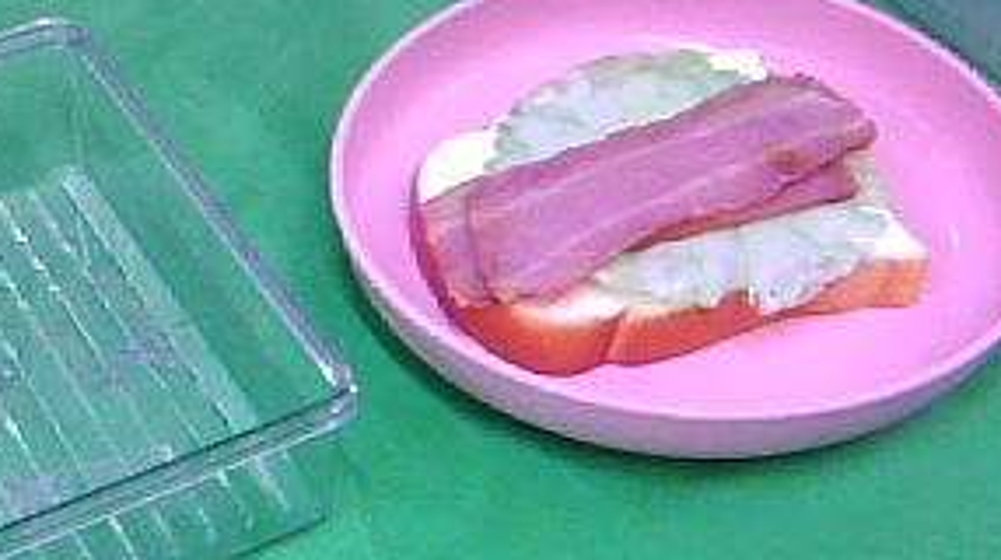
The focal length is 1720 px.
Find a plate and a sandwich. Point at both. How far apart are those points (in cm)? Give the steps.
Plate: at (785, 386), depth ≈ 49.2 cm
Sandwich: at (659, 204), depth ≈ 50.1 cm
Difference in the image plane ≈ 6.3 cm
Depth difference = 50.1 - 49.2 = 0.9 cm
Distance = √(difference in the image plane² + depth difference²) = √(6.3² + 0.9²) = 6.4 cm
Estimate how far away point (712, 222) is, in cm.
50.0
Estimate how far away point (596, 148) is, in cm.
52.0
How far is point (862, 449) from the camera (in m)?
0.481
